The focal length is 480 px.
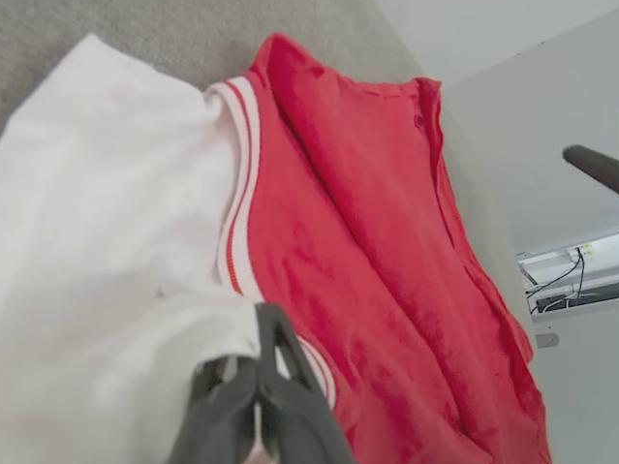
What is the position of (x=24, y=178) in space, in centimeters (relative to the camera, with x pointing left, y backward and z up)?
(7.0, -11.1, 1.3)

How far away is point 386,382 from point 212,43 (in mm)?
157

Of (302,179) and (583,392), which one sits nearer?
(302,179)

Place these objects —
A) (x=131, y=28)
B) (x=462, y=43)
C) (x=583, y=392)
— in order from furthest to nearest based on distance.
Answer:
(x=583, y=392) > (x=462, y=43) > (x=131, y=28)

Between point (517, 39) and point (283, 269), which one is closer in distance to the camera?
point (283, 269)

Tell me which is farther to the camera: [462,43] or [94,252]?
[462,43]

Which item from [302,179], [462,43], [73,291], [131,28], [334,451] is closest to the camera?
[334,451]

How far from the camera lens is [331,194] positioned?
22.1 cm

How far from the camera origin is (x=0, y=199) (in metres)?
0.106

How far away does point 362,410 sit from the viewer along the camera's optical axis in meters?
0.194

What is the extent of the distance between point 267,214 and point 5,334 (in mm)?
103

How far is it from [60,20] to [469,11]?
0.627m

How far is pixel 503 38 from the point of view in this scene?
702 mm

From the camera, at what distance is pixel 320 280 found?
20.0 centimetres

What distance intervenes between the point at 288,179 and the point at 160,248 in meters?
0.074

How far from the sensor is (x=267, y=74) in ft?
0.665

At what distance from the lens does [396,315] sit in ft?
0.787

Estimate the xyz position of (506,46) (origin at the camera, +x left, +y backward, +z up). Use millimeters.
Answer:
(-277, -717, 265)

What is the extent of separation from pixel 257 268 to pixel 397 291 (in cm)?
10.5

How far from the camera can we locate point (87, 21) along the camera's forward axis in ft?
0.458

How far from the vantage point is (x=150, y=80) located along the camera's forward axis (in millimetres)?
137

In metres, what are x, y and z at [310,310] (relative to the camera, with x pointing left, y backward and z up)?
(0.000, -0.194, -0.032)

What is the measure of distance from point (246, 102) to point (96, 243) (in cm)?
7.8
